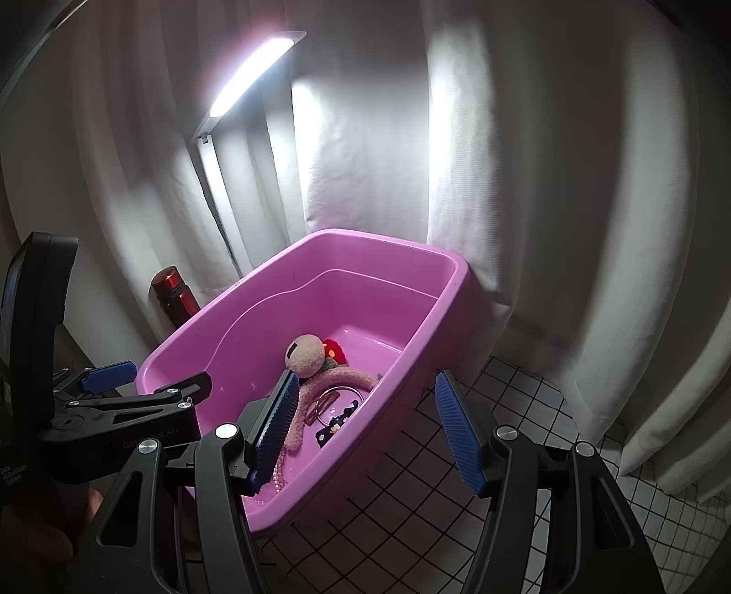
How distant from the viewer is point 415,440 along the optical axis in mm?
344

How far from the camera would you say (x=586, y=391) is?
263 mm

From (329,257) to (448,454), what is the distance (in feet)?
1.105

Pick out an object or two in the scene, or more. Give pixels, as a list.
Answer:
- pearl strand (278, 475)

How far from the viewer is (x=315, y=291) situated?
1.466 ft

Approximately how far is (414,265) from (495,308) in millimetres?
119

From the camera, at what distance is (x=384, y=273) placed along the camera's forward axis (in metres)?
0.402

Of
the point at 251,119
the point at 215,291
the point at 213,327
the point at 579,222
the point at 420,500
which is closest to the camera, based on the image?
the point at 579,222

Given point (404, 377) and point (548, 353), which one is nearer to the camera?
point (404, 377)

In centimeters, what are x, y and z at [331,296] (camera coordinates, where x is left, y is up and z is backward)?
(6.2, 2.6, -47.4)

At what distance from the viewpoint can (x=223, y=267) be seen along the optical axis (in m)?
0.547

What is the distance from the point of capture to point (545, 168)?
0.224m

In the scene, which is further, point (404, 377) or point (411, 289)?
point (411, 289)

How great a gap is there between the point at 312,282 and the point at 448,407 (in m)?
0.365

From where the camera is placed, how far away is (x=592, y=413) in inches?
9.87

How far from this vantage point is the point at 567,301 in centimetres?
29.7

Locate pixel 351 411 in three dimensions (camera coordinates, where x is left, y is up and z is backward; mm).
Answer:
(23, -136, -366)

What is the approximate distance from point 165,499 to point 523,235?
0.329m
